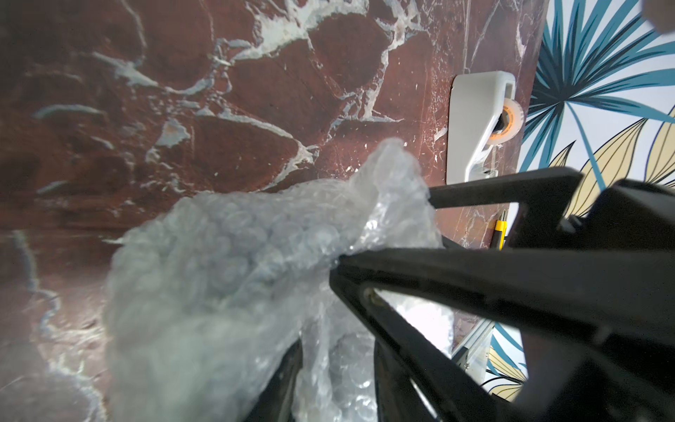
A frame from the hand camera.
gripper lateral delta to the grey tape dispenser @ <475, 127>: Right: 6.1 in
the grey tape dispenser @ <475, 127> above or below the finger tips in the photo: Above
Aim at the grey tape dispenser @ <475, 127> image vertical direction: Up
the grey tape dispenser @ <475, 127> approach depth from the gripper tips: 8.3 in
